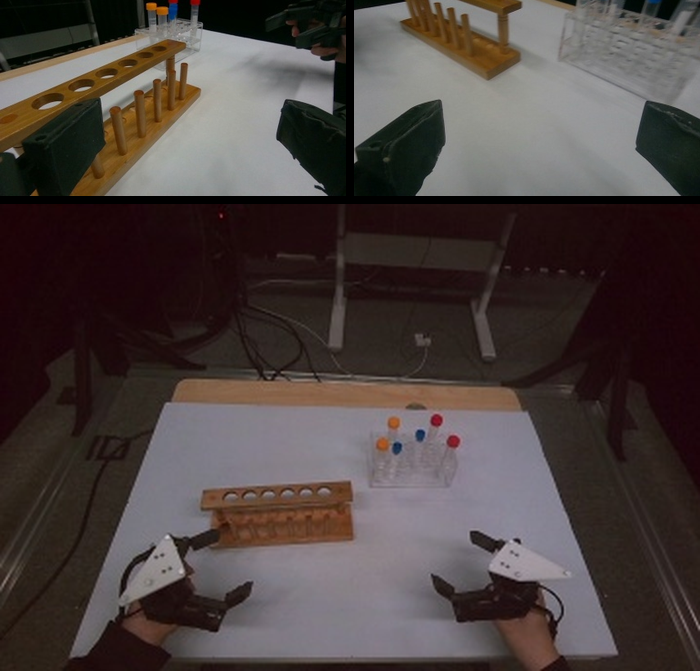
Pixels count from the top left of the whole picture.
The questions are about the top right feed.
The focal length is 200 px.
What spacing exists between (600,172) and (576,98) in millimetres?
95

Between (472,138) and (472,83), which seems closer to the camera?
(472,138)

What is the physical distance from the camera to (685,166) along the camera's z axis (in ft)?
0.23

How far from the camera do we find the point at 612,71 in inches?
10.59

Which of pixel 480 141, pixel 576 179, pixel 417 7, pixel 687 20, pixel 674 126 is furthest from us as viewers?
pixel 417 7

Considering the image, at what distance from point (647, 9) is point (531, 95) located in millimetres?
166

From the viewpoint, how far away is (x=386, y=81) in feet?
0.81

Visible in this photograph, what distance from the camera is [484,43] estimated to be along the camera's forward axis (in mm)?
301

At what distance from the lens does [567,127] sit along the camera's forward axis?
0.21 metres

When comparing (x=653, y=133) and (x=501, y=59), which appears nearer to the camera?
(x=653, y=133)

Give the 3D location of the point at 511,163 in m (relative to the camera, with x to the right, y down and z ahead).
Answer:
(-0.014, 0.058, 0.174)

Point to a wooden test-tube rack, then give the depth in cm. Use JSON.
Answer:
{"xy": [464, 32], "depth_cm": 25.0}

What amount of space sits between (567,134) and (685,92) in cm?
18.2

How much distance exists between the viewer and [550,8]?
480 millimetres

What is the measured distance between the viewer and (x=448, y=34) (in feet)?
0.96

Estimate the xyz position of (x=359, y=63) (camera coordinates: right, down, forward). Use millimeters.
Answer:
(-242, -51, 274)

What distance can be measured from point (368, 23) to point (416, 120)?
44.9 cm

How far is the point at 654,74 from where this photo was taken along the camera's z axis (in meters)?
0.23

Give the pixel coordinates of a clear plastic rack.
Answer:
(631, 55)
